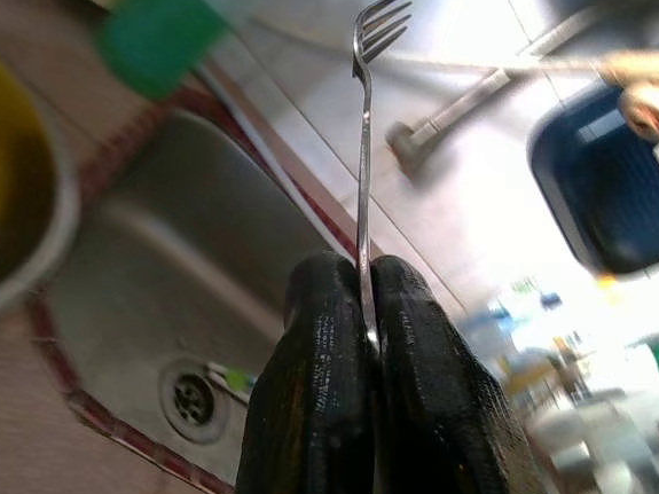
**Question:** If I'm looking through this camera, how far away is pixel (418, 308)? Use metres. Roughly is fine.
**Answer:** I'd estimate 0.07 metres.

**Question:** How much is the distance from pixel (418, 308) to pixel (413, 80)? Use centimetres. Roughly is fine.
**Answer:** Approximately 47 centimetres.

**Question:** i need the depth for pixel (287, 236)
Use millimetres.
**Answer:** 493 millimetres.

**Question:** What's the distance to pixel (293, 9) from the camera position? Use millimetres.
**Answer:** The camera is 453 millimetres from pixel (293, 9).

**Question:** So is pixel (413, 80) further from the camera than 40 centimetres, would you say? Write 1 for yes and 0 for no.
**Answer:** 1

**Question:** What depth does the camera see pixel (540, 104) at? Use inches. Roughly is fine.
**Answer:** I'd say 20 inches.

